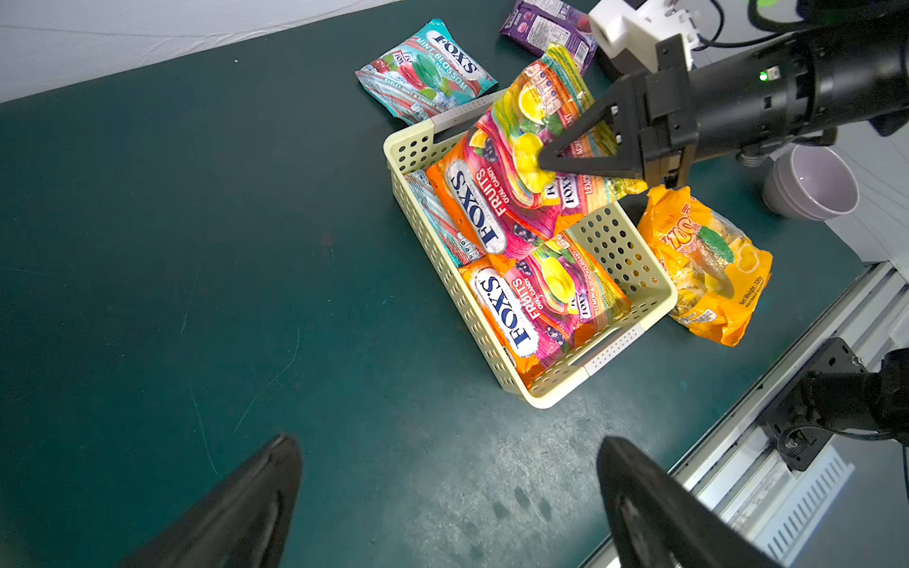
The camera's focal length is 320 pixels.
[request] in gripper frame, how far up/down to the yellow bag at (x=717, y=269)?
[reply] down: 3 inches
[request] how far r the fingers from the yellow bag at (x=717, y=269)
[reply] ~18 inches
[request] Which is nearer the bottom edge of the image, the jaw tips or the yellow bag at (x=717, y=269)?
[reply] the jaw tips
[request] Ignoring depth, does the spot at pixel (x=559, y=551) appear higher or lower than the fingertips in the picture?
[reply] lower
